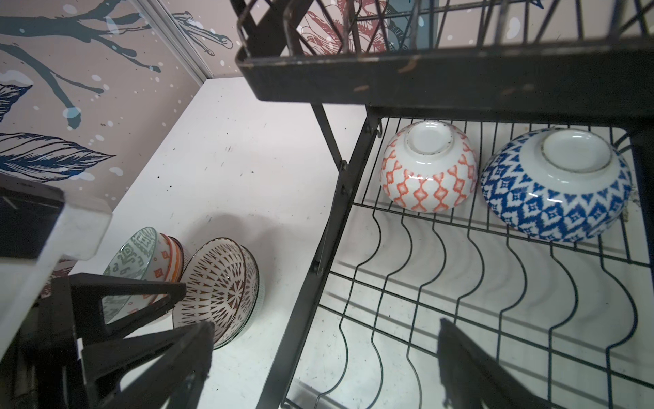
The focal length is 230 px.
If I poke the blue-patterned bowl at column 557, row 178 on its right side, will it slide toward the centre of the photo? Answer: yes
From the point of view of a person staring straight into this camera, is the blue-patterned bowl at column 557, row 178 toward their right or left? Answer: left
